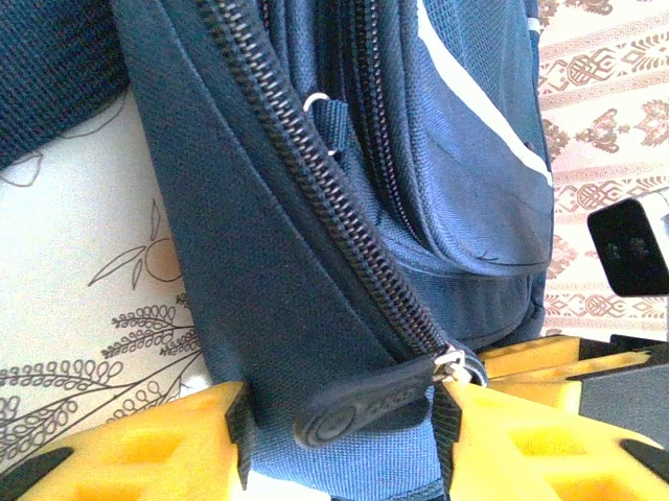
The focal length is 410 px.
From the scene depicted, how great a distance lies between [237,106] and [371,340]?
0.157 feet

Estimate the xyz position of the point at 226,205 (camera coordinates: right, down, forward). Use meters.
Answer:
(-0.020, -0.008, 0.072)

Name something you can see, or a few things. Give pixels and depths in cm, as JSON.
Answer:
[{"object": "student bag", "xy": [262, 240], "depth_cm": 7.2}]

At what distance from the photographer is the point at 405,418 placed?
9.6cm

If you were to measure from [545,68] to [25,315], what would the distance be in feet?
1.676

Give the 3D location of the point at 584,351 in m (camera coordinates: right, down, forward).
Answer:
(0.109, 0.044, 0.179)

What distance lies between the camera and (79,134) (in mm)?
82

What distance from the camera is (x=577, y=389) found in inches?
4.92

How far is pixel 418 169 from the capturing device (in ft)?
0.303

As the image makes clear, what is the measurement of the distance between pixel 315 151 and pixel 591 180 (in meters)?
0.487

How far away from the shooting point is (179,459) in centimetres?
6.0

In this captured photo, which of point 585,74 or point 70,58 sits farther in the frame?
point 585,74

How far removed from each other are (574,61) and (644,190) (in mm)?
157

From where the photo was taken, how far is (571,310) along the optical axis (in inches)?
20.00

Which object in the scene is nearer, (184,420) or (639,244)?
(184,420)

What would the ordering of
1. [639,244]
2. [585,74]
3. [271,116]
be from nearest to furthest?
[271,116] → [639,244] → [585,74]

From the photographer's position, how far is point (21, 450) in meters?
0.072

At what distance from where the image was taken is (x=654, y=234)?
15.9 cm
